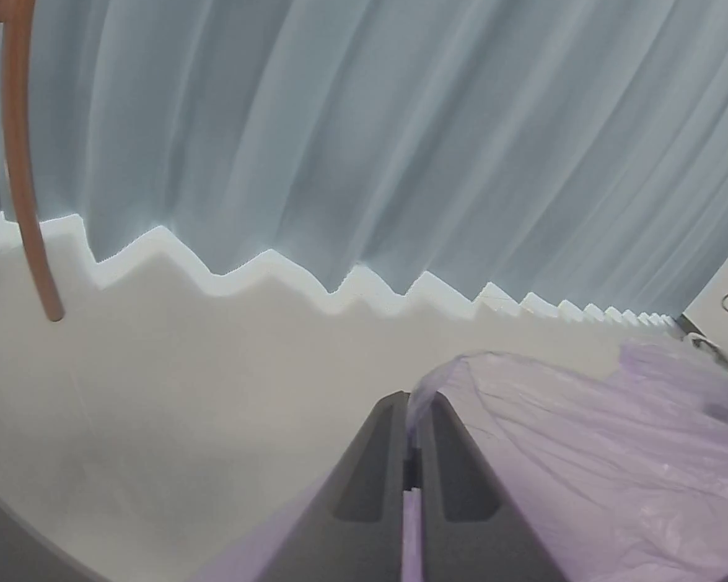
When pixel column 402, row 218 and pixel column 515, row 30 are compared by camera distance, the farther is pixel column 402, row 218.
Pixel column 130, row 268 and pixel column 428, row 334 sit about 55.4 centimetres from each other.
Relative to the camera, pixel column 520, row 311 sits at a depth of 85.7 centimetres.
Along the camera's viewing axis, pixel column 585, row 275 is 87.0 centimetres out.
